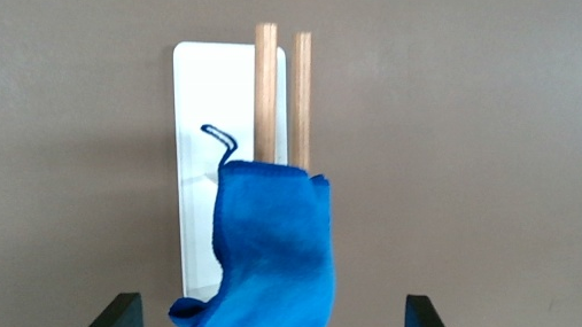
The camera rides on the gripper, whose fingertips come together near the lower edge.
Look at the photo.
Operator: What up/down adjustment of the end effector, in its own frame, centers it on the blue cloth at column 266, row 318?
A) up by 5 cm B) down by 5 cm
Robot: B) down by 5 cm
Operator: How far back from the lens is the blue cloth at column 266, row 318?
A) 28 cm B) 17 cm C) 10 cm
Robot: A) 28 cm
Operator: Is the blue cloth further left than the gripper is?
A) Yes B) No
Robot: A) Yes
